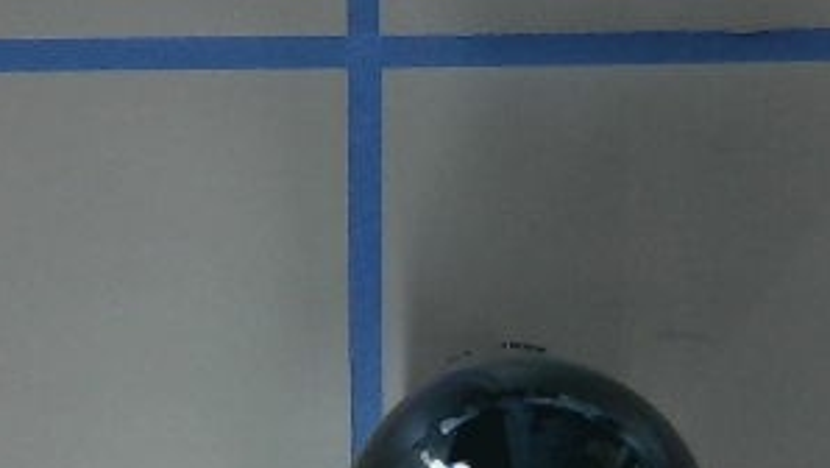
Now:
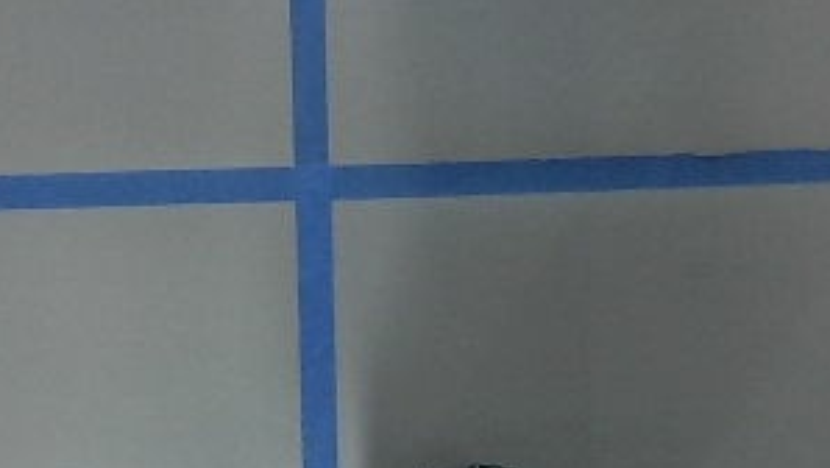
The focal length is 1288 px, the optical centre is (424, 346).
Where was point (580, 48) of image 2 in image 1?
out of view
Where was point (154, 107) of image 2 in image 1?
out of view
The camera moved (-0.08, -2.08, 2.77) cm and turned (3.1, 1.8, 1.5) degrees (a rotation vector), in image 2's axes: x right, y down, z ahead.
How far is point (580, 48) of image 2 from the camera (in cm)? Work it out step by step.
Match in image 1: out of view, so can't triangulate
Estimated depth ≈ 36.7 cm
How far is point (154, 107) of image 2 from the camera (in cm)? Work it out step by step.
Match in image 1: out of view, so can't triangulate
Estimated depth ≈ 36.7 cm
